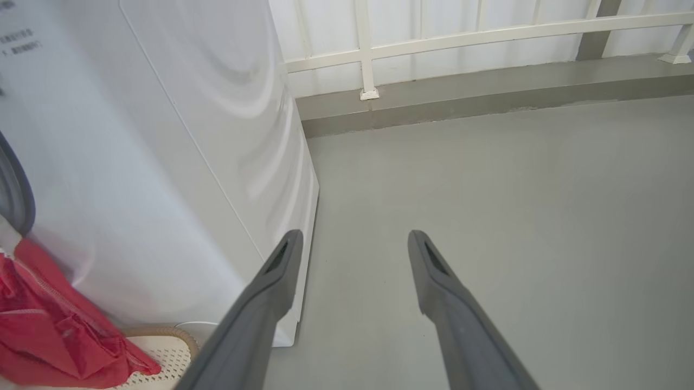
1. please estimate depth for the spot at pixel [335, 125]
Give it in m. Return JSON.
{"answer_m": 0.914}
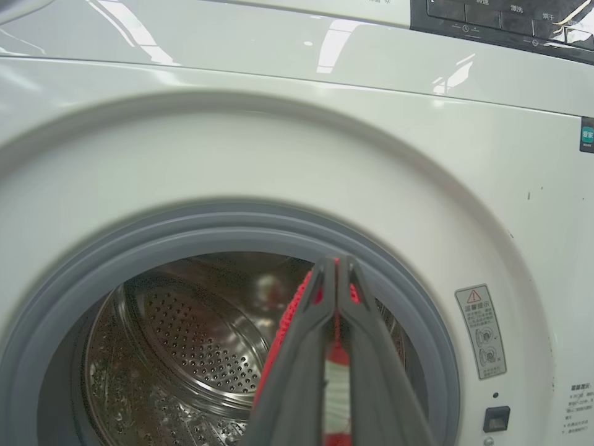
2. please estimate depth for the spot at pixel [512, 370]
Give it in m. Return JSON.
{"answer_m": 0.201}
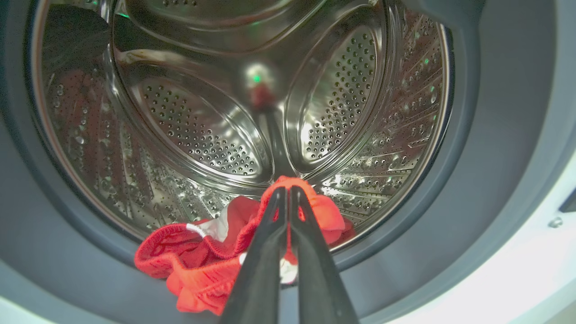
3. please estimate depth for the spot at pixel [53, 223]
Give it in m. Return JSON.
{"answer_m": 0.148}
